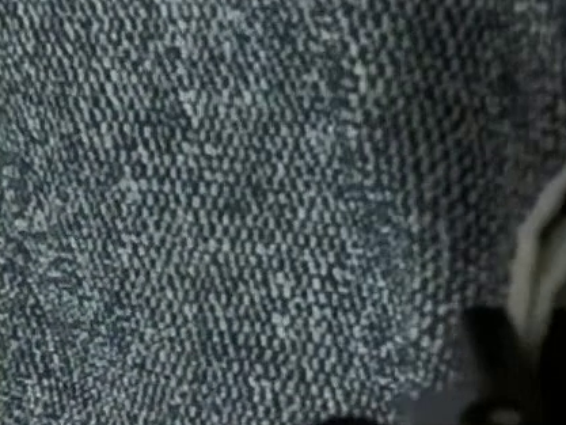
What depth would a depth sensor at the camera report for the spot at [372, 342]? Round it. Roughly 23cm from the viewpoint.
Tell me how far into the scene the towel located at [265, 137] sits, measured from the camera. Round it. Its depth is about 24cm.
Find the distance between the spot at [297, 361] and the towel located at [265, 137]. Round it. Just about 6cm.
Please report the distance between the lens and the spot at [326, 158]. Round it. 23cm, roughly.
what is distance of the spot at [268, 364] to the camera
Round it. That's 25cm.
